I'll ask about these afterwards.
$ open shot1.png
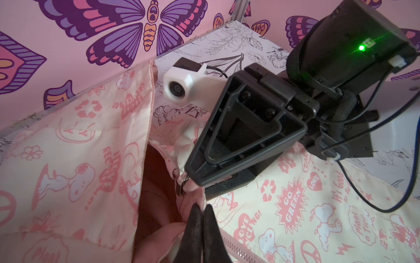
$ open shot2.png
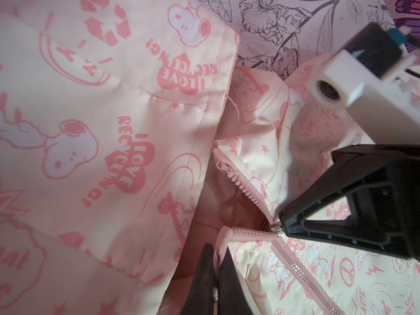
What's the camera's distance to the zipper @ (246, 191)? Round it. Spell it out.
thirteen centimetres
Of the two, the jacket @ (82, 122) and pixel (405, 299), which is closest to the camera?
the jacket @ (82, 122)
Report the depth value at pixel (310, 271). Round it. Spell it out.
nineteen centimetres
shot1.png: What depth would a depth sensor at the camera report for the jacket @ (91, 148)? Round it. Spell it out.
eighteen centimetres
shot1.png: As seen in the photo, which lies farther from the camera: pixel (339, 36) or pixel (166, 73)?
pixel (166, 73)
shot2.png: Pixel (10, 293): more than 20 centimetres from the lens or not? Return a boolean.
false
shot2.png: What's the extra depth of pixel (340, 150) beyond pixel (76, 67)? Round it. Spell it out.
three centimetres
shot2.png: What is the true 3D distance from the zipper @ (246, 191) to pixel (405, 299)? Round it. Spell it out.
thirty-six centimetres
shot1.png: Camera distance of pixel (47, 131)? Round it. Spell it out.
eighteen centimetres
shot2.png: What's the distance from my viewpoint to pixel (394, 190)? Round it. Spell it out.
eleven centimetres
